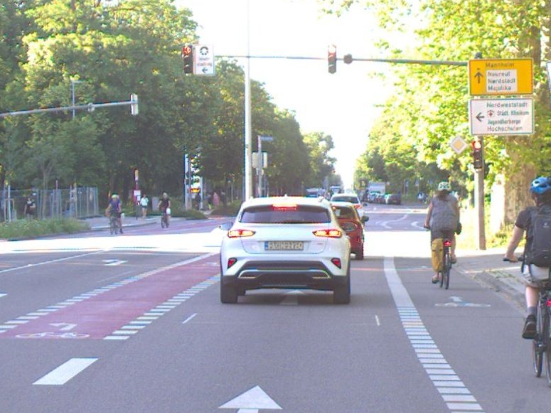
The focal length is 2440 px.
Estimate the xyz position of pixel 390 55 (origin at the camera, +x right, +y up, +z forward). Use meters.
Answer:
(3.31, 4.29, 69.88)

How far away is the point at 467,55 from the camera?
2817 inches

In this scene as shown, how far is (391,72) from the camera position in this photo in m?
73.8

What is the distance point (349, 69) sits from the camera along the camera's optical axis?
69794 millimetres

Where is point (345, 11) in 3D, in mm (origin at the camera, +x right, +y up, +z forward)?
(2070, 5727, 72078)

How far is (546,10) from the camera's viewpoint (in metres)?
70.7

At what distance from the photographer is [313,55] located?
70208mm

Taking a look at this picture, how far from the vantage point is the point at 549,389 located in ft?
65.6

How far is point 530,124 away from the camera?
228 ft

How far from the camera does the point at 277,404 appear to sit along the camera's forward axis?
59.7 ft

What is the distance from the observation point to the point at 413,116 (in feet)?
241

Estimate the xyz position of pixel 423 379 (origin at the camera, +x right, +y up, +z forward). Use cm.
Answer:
(127, -149, 2101)
